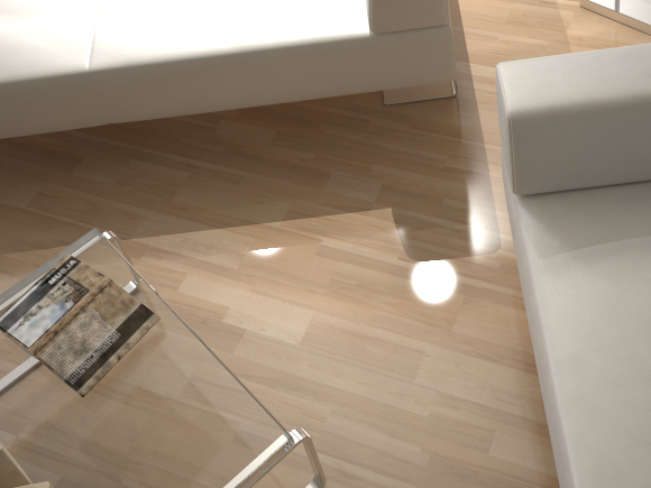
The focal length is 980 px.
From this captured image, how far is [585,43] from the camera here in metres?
2.67

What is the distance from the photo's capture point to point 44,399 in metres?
1.97

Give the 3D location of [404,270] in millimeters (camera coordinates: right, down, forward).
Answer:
(184, 60, 2320)

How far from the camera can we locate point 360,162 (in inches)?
100

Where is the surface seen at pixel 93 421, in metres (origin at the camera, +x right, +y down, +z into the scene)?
(-0.43, 0.32, 1.93)

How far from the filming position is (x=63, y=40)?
2.42 metres

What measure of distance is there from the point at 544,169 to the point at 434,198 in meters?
0.60

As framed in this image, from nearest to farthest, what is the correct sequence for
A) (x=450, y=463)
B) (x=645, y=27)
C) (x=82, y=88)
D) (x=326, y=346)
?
(x=450, y=463)
(x=326, y=346)
(x=82, y=88)
(x=645, y=27)

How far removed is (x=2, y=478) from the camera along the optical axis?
1.76 meters

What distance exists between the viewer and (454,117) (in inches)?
102

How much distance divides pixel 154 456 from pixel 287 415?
37 cm

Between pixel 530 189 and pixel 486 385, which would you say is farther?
pixel 486 385

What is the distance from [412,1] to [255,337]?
836 millimetres

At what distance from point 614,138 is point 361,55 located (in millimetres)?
732

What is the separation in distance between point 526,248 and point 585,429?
0.37 meters

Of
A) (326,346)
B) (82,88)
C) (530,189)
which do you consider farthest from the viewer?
(82,88)

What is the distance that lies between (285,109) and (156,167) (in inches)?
15.1

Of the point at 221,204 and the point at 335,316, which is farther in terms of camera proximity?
the point at 221,204

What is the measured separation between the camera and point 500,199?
2.40 metres

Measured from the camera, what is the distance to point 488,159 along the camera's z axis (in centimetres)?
248

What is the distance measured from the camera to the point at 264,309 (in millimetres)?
2321

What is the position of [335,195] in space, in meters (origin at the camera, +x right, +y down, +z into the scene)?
(0.02, -0.12, 2.49)
